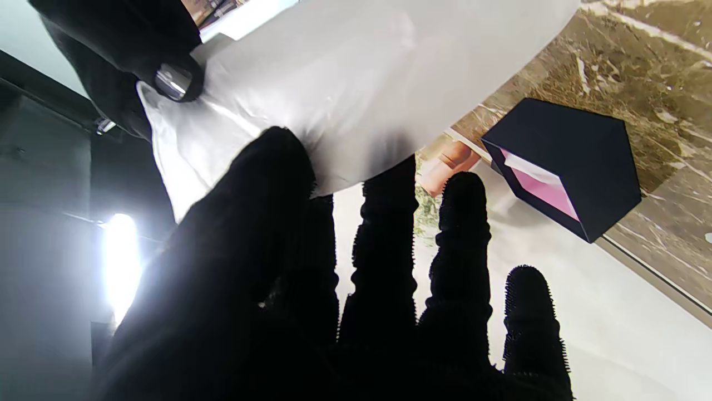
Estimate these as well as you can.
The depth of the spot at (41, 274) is 178 cm.
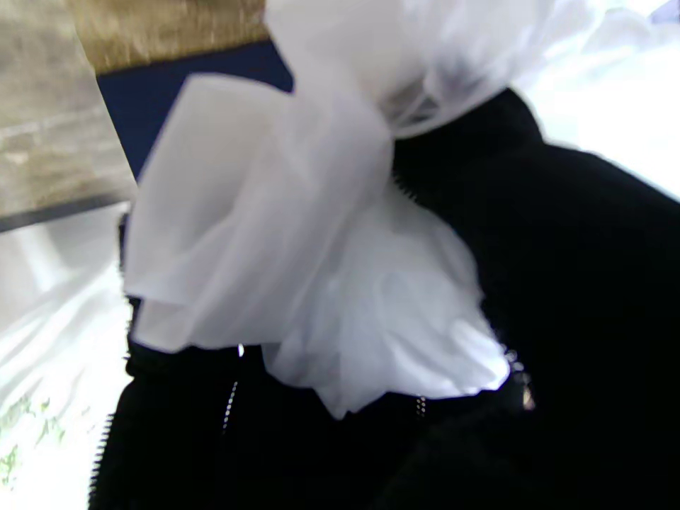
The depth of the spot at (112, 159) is 34 cm.
